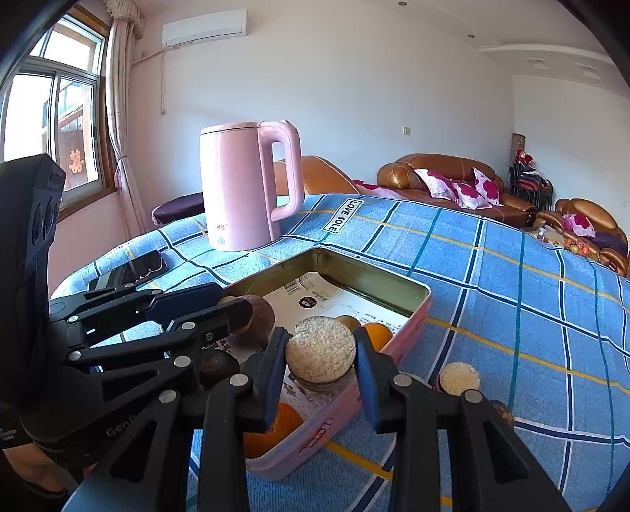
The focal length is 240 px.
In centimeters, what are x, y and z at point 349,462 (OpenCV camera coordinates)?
(2.0, 12.2, 11.7)

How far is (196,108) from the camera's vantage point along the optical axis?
5.333 feet

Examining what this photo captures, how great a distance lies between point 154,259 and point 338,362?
0.394 m

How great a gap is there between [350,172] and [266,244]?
2.221 metres

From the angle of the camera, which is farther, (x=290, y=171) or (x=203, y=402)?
(x=290, y=171)

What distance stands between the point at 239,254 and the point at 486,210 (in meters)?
2.491

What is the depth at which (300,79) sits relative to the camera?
1768 millimetres

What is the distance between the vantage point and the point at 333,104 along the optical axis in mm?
1969

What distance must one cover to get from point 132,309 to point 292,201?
305 mm

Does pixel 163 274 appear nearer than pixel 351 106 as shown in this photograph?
Yes

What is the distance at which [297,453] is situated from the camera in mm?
104

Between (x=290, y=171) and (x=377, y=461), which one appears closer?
(x=377, y=461)

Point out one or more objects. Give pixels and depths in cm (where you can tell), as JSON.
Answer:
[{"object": "round pale disc", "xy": [320, 349], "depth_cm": 10.3}, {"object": "small brown fruit", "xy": [504, 412]}]

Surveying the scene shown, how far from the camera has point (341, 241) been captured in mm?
381

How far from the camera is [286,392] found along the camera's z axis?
16.8 cm

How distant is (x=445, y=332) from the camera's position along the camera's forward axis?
0.694ft

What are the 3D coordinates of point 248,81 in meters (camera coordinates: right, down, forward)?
(-0.639, -1.744, 1.651)

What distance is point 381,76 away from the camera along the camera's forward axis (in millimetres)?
1911
